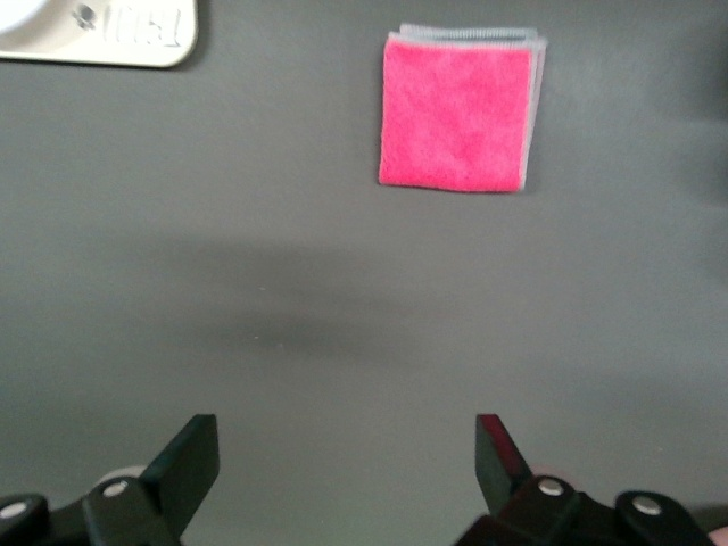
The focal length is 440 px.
Q1. how wide would u say the pink cloth is
No need to be exact.
A1. 0.12m

Q2. the depth at the pink cloth? No need to be exact.
A2. 0.35m

